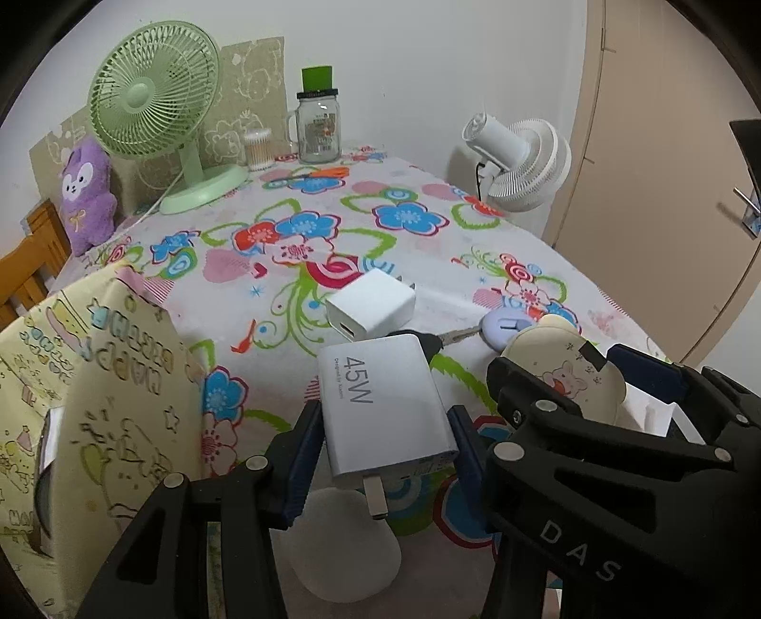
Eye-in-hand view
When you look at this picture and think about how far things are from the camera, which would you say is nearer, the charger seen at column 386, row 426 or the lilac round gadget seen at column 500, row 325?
The charger.
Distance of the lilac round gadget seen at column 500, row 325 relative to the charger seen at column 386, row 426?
4.9 inches.
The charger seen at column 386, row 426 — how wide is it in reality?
1.7 inches.
